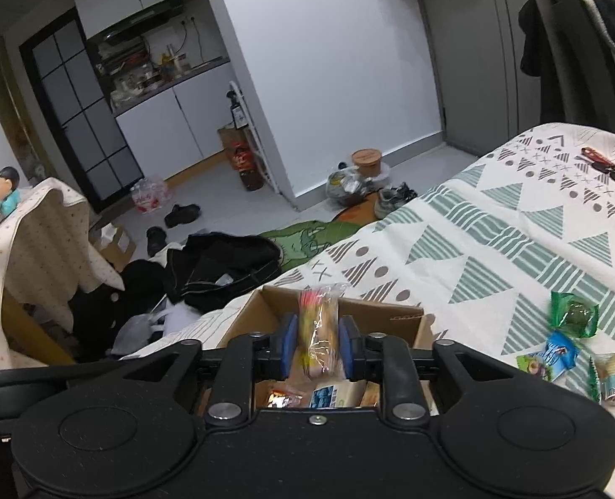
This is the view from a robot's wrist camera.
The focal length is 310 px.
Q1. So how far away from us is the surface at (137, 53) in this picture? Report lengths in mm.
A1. 2005 mm.

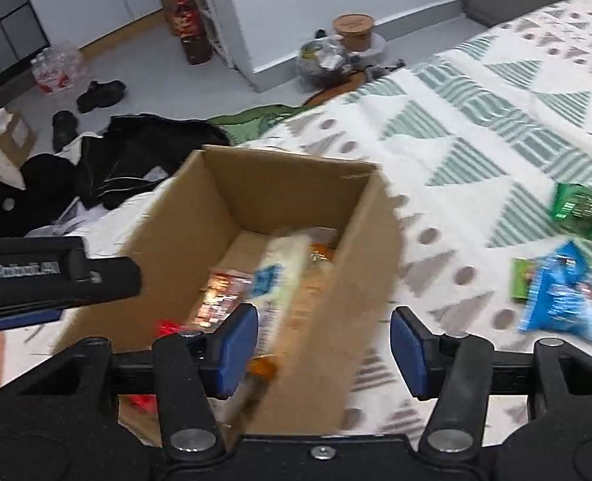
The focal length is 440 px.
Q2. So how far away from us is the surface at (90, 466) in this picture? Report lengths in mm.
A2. 50 mm.

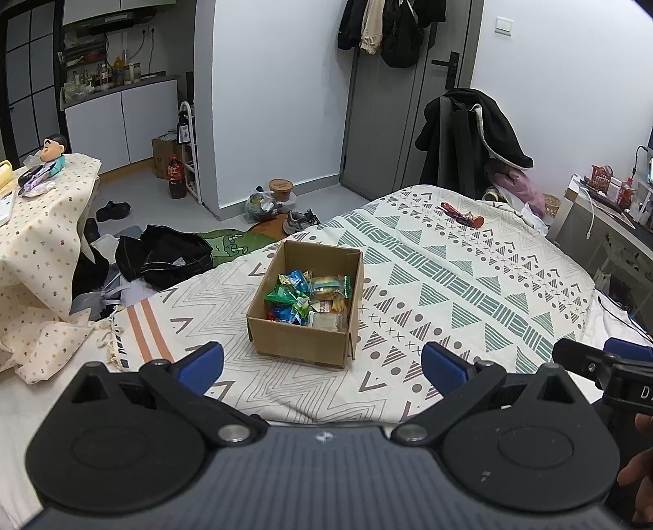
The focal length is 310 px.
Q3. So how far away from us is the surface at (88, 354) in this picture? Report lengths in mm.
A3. 411 mm.

